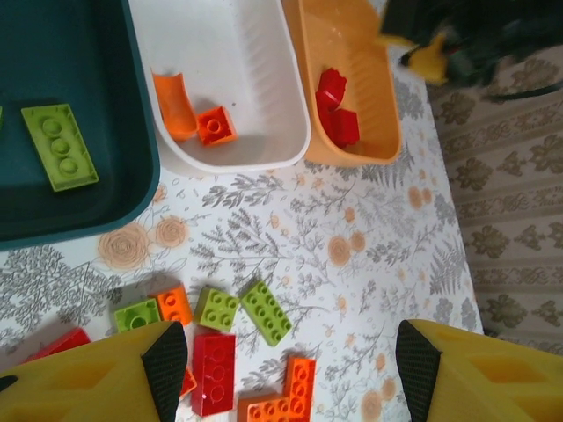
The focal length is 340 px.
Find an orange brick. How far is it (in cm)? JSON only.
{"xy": [174, 308], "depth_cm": 27.7}
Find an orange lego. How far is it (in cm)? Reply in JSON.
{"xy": [215, 129], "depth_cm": 33.9}
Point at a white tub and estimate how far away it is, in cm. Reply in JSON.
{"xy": [230, 46], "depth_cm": 39.0}
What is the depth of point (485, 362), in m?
0.069
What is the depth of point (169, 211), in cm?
31.6
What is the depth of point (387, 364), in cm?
46.5
